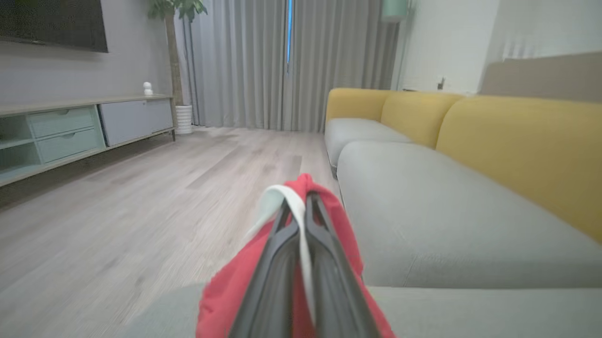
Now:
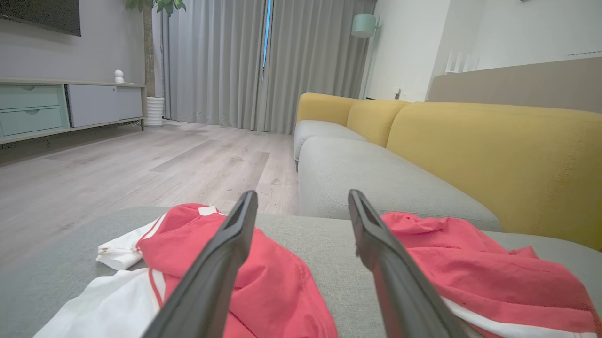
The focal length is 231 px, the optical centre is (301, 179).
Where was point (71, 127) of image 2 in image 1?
[107, 146]
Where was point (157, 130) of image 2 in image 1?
[187, 138]
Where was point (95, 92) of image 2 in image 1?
[126, 109]
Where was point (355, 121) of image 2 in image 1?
[392, 116]
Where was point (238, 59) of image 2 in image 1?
[261, 59]
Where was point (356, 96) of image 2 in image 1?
[388, 85]
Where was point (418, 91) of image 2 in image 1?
[467, 80]
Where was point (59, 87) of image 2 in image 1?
[91, 108]
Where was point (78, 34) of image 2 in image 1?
[105, 50]
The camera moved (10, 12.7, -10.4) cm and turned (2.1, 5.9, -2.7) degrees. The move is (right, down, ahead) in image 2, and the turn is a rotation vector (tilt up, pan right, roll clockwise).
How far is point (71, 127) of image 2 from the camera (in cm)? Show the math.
Match in image 1: (107, 146)
Lens distortion: too large to triangulate
Depth ≈ 163.7 cm
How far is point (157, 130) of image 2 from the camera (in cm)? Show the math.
Match in image 1: (187, 138)
Lens distortion: small
Corrected for the turn = (187, 138) rotated by (-2.1, -5.9, 2.7) degrees = (159, 138)
Parallax in y = 138 − 130 = 8 px, too small to triangulate
Depth ≈ 269.6 cm
